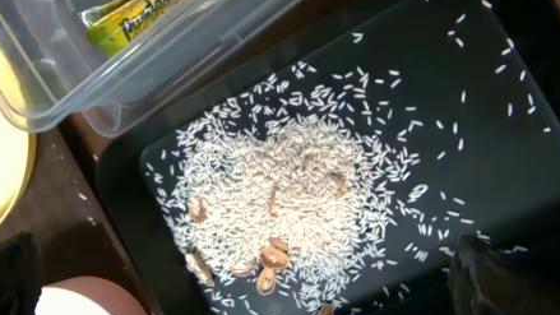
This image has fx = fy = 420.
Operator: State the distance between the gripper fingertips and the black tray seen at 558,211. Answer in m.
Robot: About 0.23 metres
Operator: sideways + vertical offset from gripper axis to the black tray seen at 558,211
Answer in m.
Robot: Right 0.18 metres, down 0.07 metres
